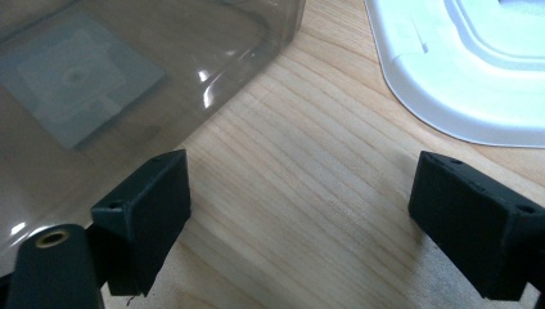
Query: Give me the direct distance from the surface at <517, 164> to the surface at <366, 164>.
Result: About 2.3 in, straight-line.
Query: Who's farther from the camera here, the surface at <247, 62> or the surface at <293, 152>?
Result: That would be the surface at <247, 62>.
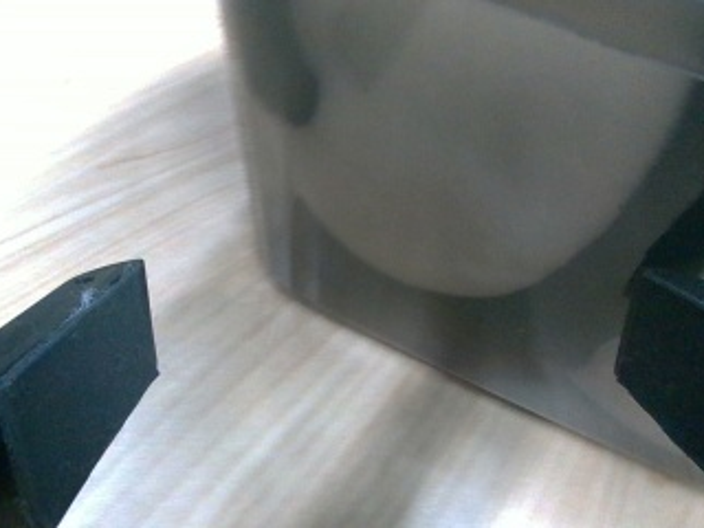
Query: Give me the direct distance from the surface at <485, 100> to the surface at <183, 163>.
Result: About 5.9 in, straight-line.
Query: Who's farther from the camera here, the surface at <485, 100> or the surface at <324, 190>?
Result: That would be the surface at <324, 190>.
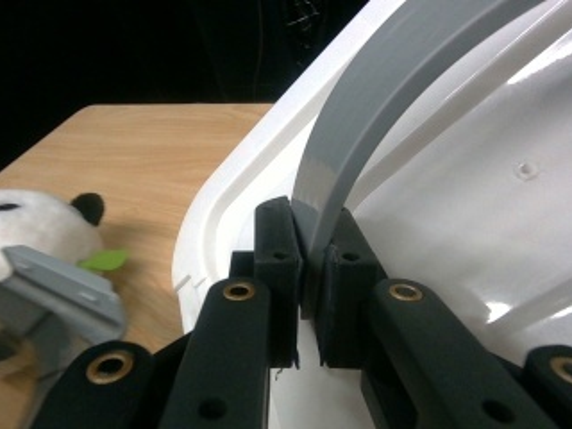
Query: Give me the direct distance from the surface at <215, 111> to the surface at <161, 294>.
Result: About 10.6 in, straight-line.
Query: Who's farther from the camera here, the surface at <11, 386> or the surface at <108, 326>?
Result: That would be the surface at <11, 386>.
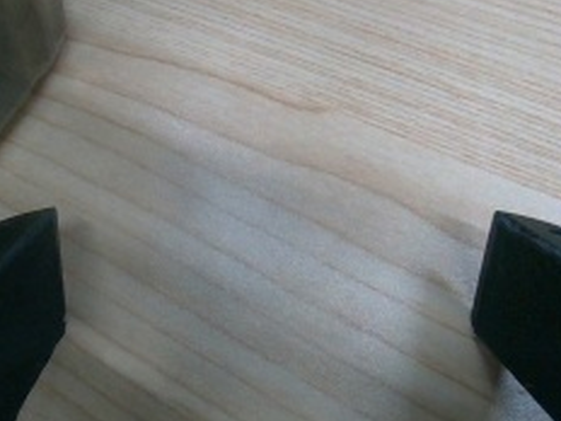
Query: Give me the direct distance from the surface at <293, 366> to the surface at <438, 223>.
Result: About 1.7 in, straight-line.
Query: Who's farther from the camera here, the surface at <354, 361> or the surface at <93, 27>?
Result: That would be the surface at <93, 27>.
